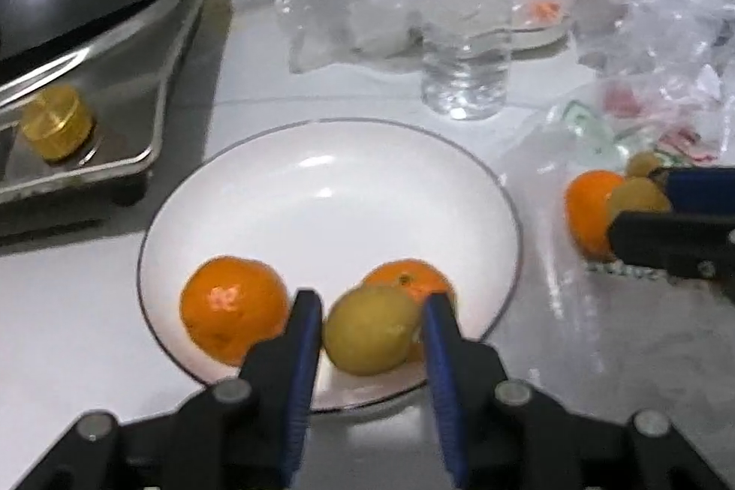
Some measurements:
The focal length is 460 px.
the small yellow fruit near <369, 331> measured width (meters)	0.022
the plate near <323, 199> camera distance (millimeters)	261
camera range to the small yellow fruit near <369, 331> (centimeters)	10.9
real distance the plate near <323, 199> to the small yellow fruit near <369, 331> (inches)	6.2
